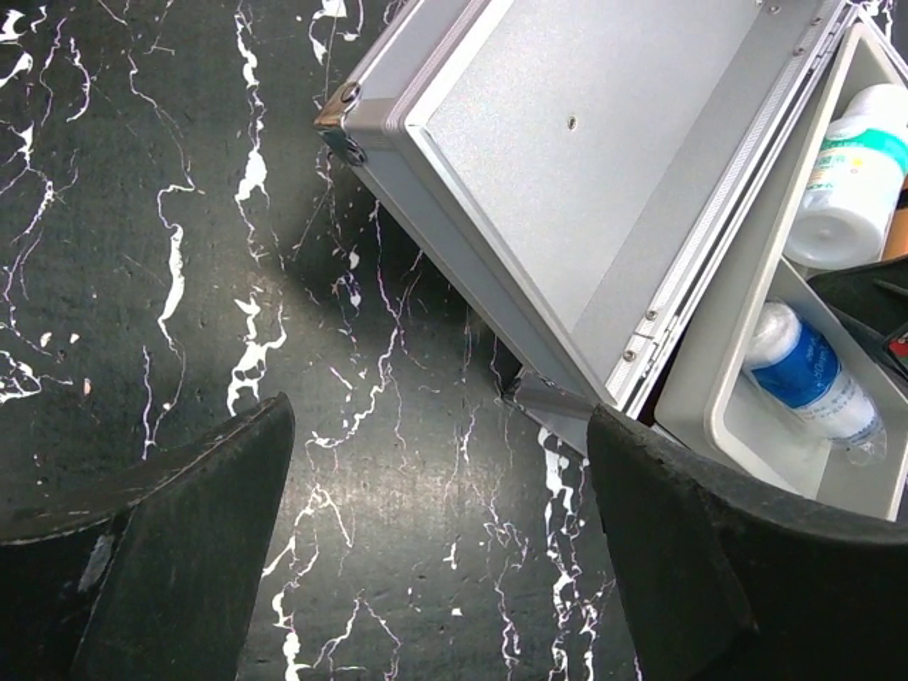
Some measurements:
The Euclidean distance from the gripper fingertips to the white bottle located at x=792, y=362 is 7.4 inches.
